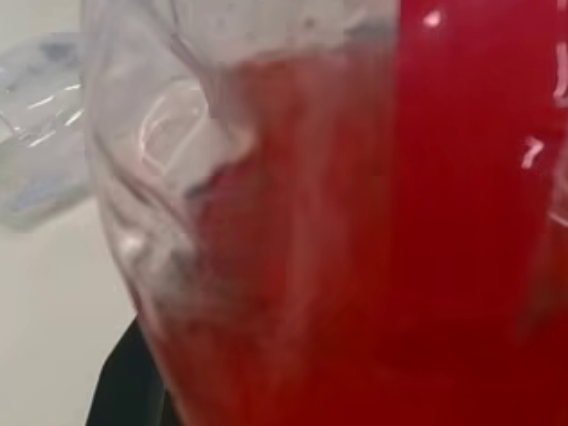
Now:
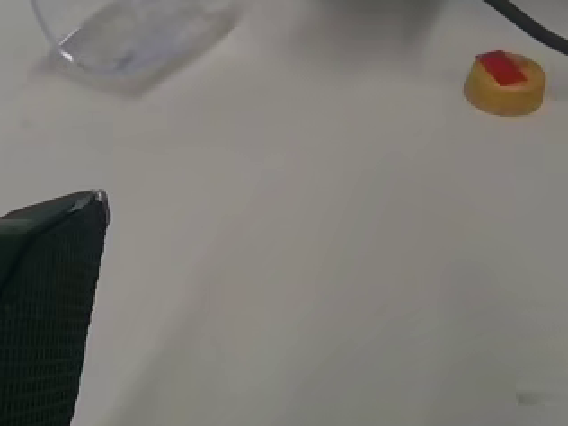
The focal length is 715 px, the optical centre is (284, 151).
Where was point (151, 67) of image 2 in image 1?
[46, 202]
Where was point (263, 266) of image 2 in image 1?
out of view
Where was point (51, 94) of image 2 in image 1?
out of view
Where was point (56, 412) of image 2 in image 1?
on the gripper
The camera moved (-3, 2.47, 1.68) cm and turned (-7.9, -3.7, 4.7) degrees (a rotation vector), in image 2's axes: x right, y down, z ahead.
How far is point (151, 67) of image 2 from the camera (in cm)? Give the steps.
In image 1: (46, 202)
Lens distortion: small
With the camera's turn undone = (46, 202) rotated by (7.9, 3.7, -4.7) degrees = (98, 120)
Disparity in x = 98 - 151 = -53 px
Pixels from centre = 98 - 284 = -186 px
Depth = (focal length * move right - pixels from centre * move ahead) / disparity = (715 * (-3) - (-186) * 1.68) / (-53) = (-2145 - (-312.48)) / (-53) = -1832.52 / (-53) = 34.6 cm
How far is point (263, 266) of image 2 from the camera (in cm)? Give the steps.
In image 1: out of view, so can't triangulate
Depth: about 23.5 cm
